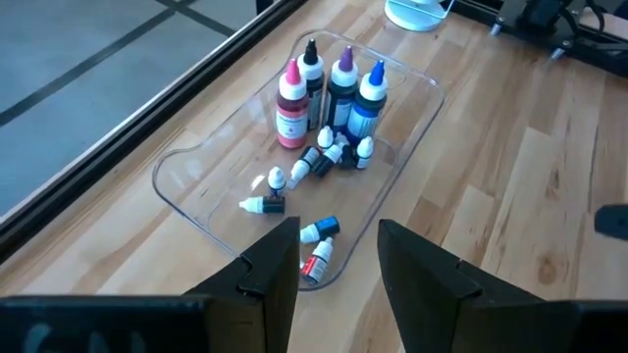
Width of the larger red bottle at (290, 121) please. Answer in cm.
Approximately 3.2 centimetres.
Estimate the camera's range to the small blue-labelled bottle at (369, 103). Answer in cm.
Estimated at 33.6 centimetres.
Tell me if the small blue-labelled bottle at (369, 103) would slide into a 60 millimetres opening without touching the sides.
Yes.
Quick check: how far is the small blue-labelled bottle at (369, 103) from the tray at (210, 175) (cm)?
That's roughly 19.8 centimetres.
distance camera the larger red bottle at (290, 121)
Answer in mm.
Somewhere near 349 millimetres.
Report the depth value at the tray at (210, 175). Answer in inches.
Roughly 14.6 inches from the viewpoint.
